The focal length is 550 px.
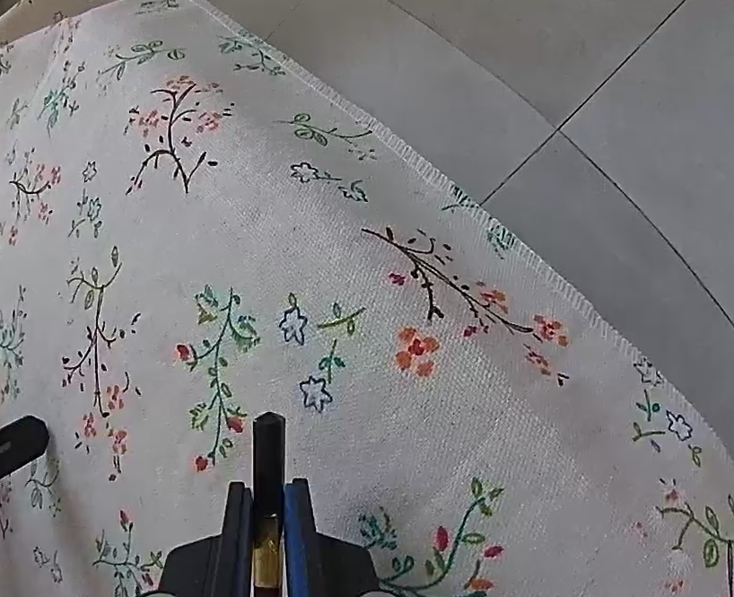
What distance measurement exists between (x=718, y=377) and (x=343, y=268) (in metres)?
0.297

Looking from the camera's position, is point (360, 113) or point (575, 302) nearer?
point (575, 302)

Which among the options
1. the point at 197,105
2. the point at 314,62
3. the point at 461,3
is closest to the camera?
the point at 197,105

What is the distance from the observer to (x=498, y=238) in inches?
6.47

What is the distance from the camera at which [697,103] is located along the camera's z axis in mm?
326

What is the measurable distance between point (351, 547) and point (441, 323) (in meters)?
0.055

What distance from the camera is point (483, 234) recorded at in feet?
0.538

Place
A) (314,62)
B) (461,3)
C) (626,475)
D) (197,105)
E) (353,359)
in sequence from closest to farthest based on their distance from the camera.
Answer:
(626,475), (353,359), (197,105), (461,3), (314,62)

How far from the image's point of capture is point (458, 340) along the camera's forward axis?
12.5 cm

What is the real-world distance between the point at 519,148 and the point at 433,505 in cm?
33.0

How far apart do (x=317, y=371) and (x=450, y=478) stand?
0.043 meters

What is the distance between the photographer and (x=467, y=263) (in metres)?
0.154

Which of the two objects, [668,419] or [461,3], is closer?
[668,419]

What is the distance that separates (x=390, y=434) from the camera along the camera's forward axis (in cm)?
12.5

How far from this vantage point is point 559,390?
0.400ft

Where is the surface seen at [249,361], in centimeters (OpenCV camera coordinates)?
(-3.2, 1.7, 14.9)

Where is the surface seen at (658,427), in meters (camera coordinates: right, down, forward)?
(0.075, 0.030, 0.124)

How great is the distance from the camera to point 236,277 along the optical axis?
0.155 meters

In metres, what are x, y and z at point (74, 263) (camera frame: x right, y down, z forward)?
(-0.116, -0.017, 0.200)

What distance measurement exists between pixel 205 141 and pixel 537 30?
0.334m

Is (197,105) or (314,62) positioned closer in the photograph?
(197,105)

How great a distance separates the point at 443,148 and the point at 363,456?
0.336 meters

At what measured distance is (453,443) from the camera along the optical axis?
0.118 meters
